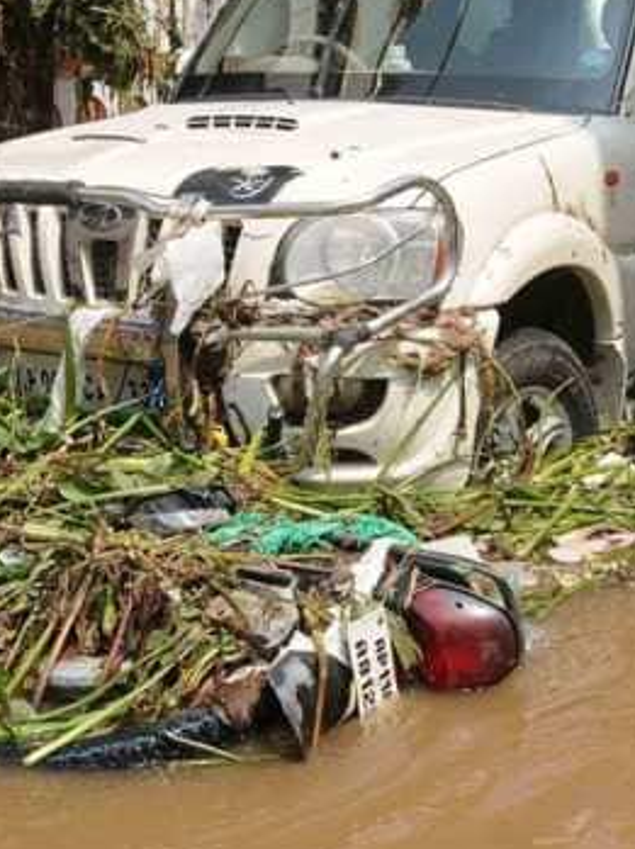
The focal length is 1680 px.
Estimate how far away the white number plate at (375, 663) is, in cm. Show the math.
Opposite edges: (365, 609), (378, 712)
True size ≈ 23.4 cm
Apparent size = sqrt((378 - 365)^2 + (712 - 609)^2) = 104 px
Distance = focal length * true size / apparent size = 1680 * 23.4 / 104 = 378.0 cm
